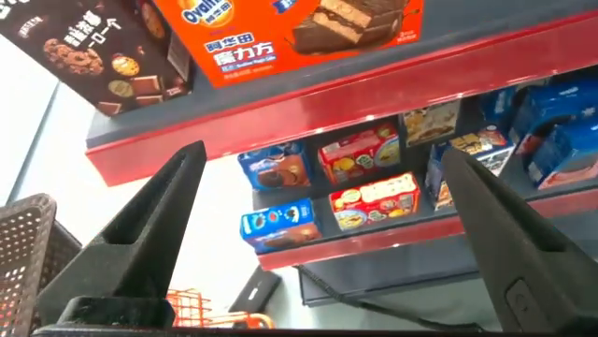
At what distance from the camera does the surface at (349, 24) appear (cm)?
In camera coordinates, the surface at (349, 24) has a depth of 19.8 cm.

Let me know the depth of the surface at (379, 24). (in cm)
From the lens, the surface at (379, 24) is about 19.7 cm away.

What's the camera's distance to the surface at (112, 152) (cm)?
The camera sees the surface at (112, 152) at a depth of 24.1 cm.

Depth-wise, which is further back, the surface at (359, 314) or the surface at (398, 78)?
Of the surface at (359, 314) and the surface at (398, 78), the one sitting further away is the surface at (359, 314).

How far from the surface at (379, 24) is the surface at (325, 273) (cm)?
The Euclidean distance from the surface at (325, 273) to the surface at (379, 24) measures 97.5 cm.

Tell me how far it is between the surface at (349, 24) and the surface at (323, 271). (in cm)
In the real scene, the surface at (349, 24) and the surface at (323, 271) are separated by 97.2 cm, point to point.

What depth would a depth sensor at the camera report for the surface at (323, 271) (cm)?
From the viewpoint of this photo, the surface at (323, 271) is 106.3 cm away.

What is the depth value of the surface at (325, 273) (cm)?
The estimated depth of the surface at (325, 273) from the camera is 106.3 cm.

